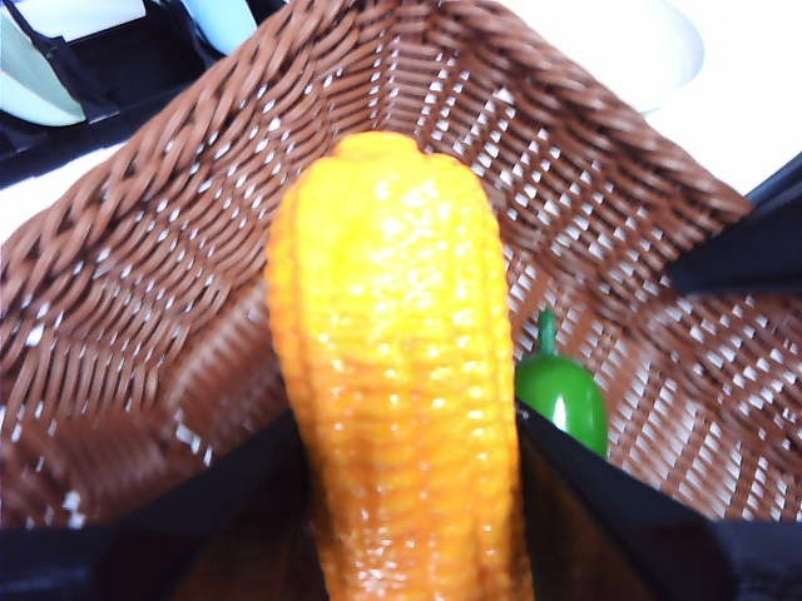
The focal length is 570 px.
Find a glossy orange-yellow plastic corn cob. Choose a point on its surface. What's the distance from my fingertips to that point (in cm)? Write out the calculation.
Where the fingertips would meet: at (410, 416), depth ≈ 13.3 cm
Glossy orange-yellow plastic corn cob: at (389, 288), depth ≈ 9.2 cm
Ahead = object depth − fingertip depth = 9.2 − 13.3 = -4.1 cm
Right of the fingertips ≈ -0.3 cm
Down from the fingertips ≈ -2.9 cm
Total distance = √(ahead² + right² + down²) = √((-4.1)² + (-0.3)² + (-2.9)²) = 5.0 cm
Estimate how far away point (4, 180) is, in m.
0.40
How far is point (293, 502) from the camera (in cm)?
11.0
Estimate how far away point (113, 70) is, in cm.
46.0
